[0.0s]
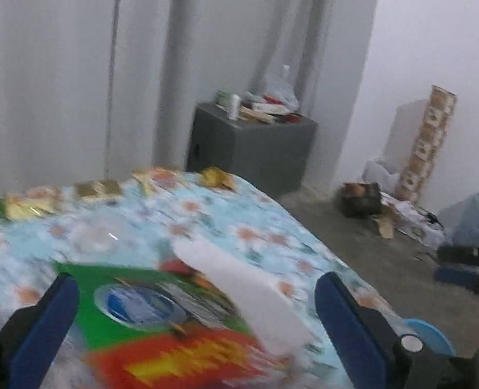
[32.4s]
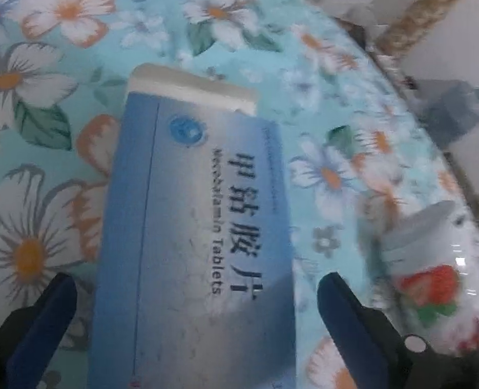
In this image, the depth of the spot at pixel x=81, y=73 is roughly 14.1 cm.
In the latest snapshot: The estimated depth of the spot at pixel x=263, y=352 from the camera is 9.3 cm.
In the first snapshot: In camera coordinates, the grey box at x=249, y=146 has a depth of 128.5 cm.
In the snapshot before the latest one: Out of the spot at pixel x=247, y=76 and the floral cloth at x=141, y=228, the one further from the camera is the spot at pixel x=247, y=76.
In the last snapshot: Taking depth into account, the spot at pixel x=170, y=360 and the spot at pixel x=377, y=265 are 14.7 cm apart.
